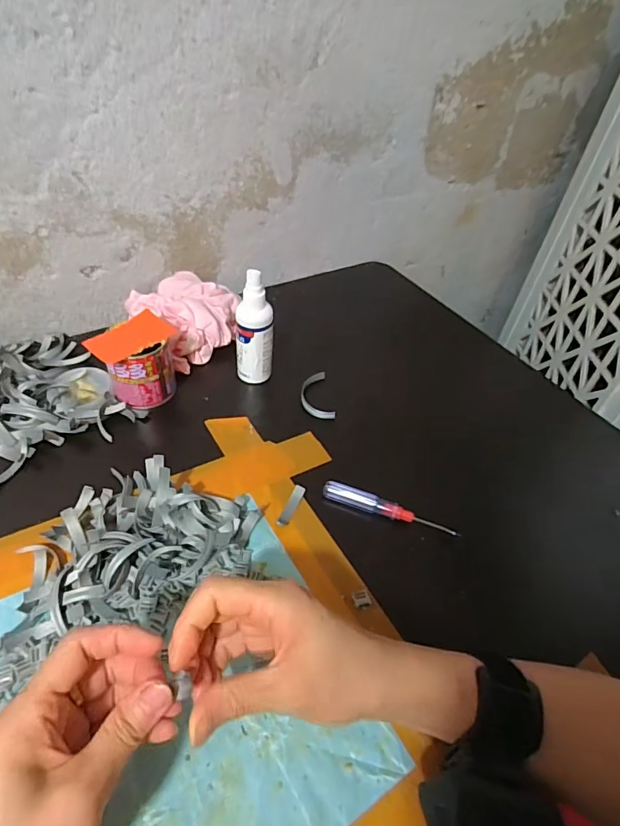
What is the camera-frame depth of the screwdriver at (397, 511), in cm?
41.1
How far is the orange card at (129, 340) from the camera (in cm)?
45.6
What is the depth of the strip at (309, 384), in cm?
51.5
